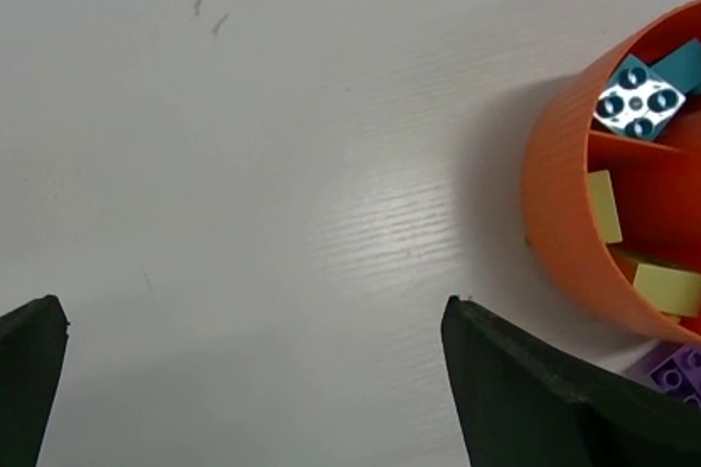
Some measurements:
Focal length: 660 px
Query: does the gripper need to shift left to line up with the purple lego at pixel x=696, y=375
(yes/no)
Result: no
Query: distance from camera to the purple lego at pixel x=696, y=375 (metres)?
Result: around 0.331 metres
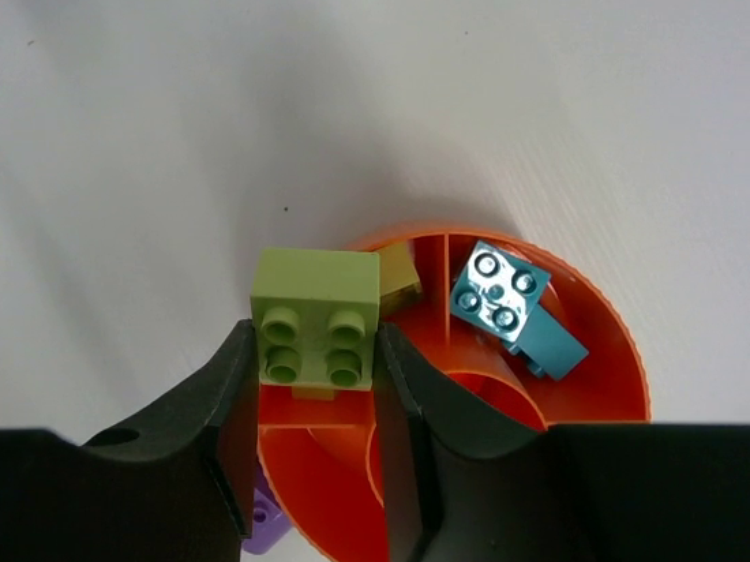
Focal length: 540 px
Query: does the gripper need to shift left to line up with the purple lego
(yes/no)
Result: yes
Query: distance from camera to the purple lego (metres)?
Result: around 0.275 metres
